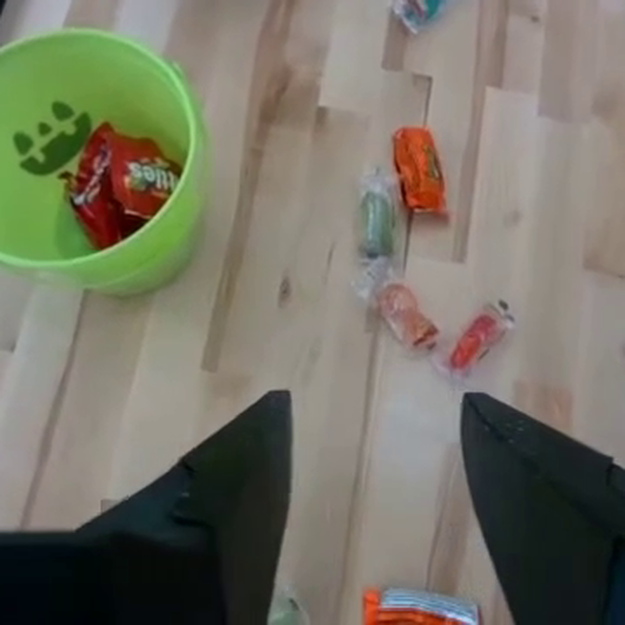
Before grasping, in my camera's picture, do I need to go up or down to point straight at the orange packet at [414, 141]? Up in the wrist-cam view.
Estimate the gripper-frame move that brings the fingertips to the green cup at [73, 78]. To get to the green cup at [73, 78]: 17.2 cm left, 7.7 cm up and 28.5 cm forward.
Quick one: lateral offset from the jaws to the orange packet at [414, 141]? 5.3 cm right, more or less.
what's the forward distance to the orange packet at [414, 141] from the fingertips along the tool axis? Looks like 34.7 cm.
